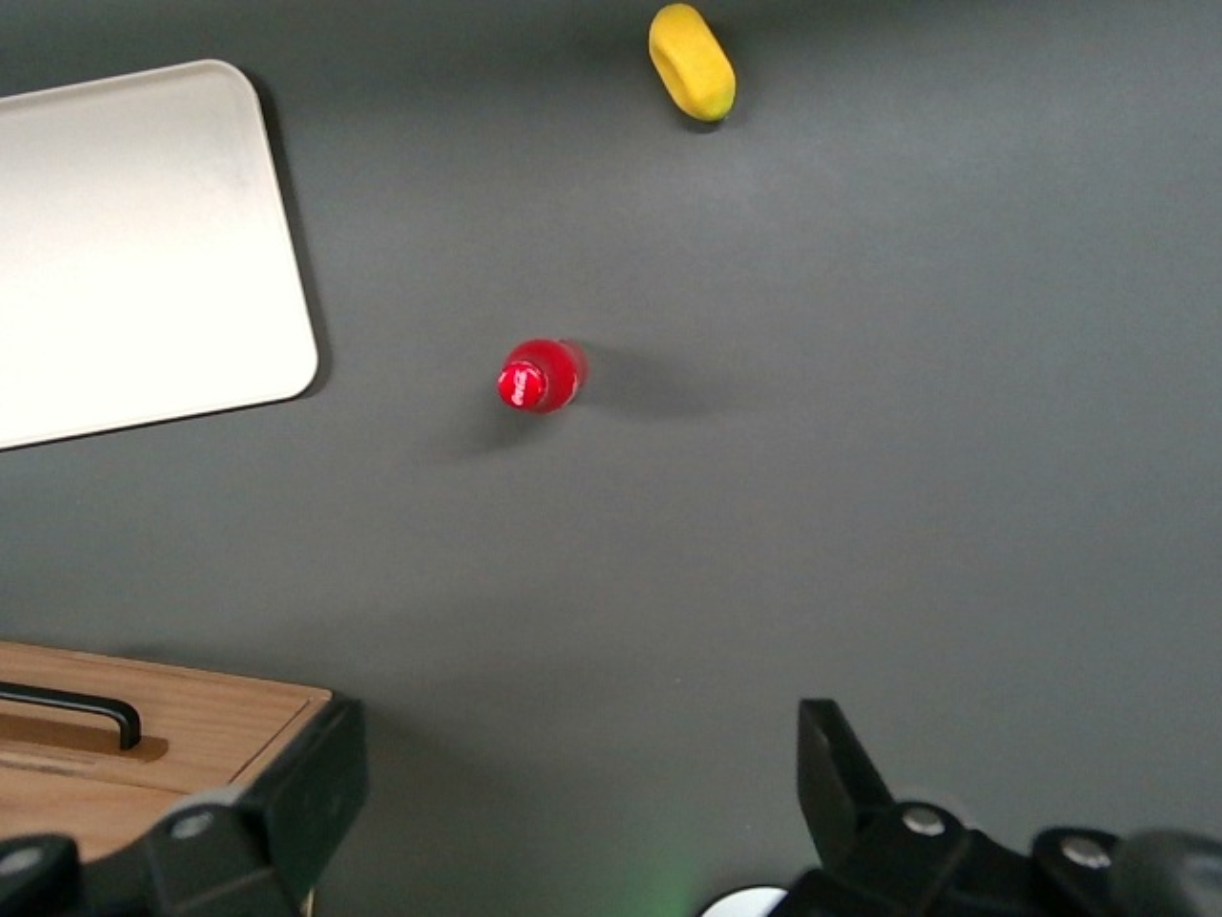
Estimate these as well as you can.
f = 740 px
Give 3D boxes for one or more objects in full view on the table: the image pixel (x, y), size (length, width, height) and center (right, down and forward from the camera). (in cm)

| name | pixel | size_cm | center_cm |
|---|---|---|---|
| red bottle | [539, 375] | [4.7, 4.4, 16.1] | [-4.4, -6.3, 53.4] |

